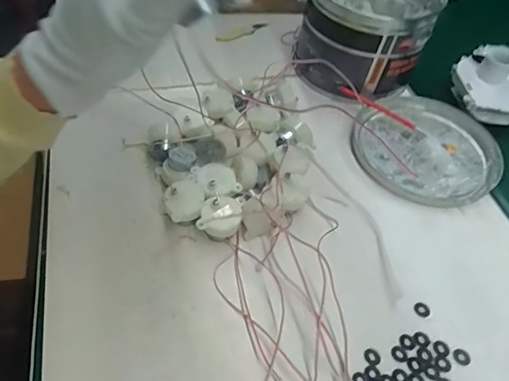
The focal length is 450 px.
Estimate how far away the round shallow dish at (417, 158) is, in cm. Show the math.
Opposite edges: (354, 123), (500, 181)
Actual size ≈ 15.1 cm
Apparent size = sqrt((500 - 354)^2 + (181 - 123)^2) = 157 px
Distance from the camera = focal length * actual size / apparent size = 450 * 15.1 / 157 = 43.3 cm
